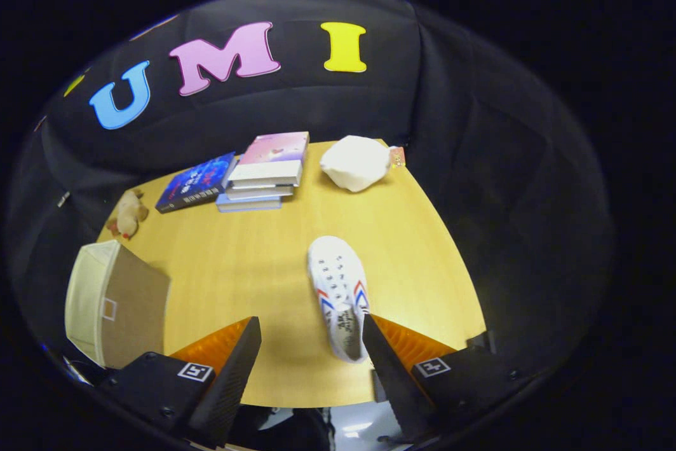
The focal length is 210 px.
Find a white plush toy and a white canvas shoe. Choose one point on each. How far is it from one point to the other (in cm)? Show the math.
White plush toy: at (356, 161), depth ≈ 41.4 cm
White canvas shoe: at (333, 261), depth ≈ 31.4 cm
Offset across the image ≈ 23.8 cm
Depth offset = 41.4 - 31.4 = 10.0 cm
Straight-line distance = sqrt(offset across the image^2 + depth offset^2) = sqrt(23.8^2 + 10.0^2) = 25.8 cm
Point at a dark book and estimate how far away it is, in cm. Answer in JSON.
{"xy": [195, 188], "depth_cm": 48.0}
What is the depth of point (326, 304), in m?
0.27
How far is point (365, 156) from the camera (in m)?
0.41
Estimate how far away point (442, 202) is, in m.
0.76
